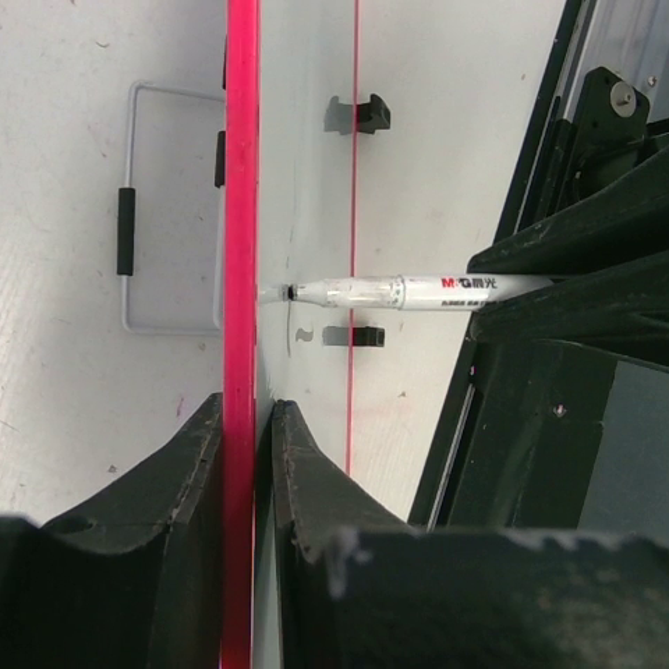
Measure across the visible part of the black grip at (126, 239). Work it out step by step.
Physical size ≈ 5.3 cm
Edges: (126, 187), (126, 275)
Size in pixels = 275 - 187 = 88 px
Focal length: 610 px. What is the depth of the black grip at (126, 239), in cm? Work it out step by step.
Depth = focal length * physical size / size in pixels = 610 * 5.3 / 88 = 36.7 cm
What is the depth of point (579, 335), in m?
0.159
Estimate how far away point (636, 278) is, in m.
0.134
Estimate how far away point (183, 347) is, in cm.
38.5
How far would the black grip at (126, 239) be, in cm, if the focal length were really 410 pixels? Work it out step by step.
Depth = focal length * physical size / size in pixels = 410 * 5.3 / 88 = 24.7 cm
